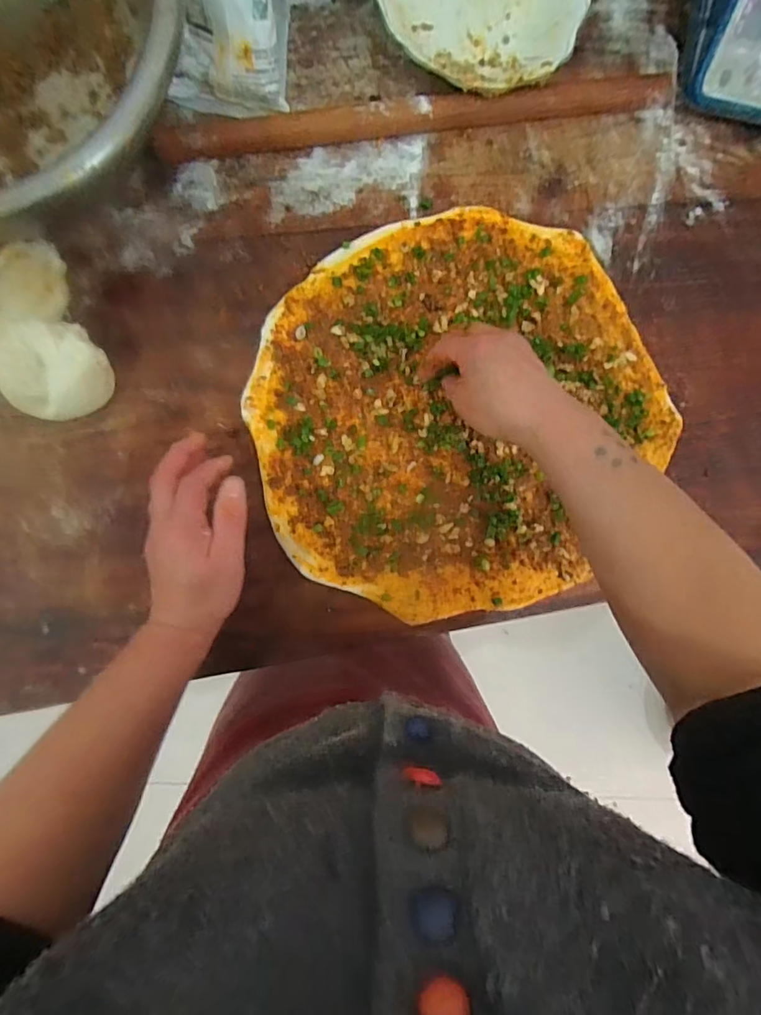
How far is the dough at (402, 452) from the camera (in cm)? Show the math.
Edge pixels: (240, 416), (681, 416)
True span: about 41.3 cm
Span in the image = 681 - 240 = 441 px
Focal length: about 500 px
Depth = focal length * true span / span in the image = 500 * 41.3 / 441 = 46.8 cm
